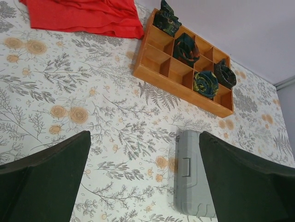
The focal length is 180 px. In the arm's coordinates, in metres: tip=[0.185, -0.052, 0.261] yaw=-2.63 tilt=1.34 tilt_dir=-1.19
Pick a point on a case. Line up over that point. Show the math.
Case: at (190, 185)
Going straight down, the gripper lands at: (87, 170)
Error right in the picture ≈ 0.217 m
Error up in the picture ≈ -0.026 m
Picture right, in the arm's axes = (cos(yaw), sin(yaw)) = (cos(-2.63), sin(-2.63)) = (-0.872, -0.490)
Picture up, in the arm's axes = (-sin(yaw), cos(yaw)) = (0.490, -0.872)
Move = error right · picture right + error up · picture up = 0.217 · (-0.872, -0.490) + (-0.026) · (0.490, -0.872) = (-0.202, -0.084) m
Target = tip + move = (0.185, -0.052) + (-0.202, -0.084) = (-0.017, -0.136) m
Distance to move = √((-0.202)² + (-0.084)²) = 0.219 m
Lined up before the move (within 0.02 m)? 0.219 ≥ 0.02, so no
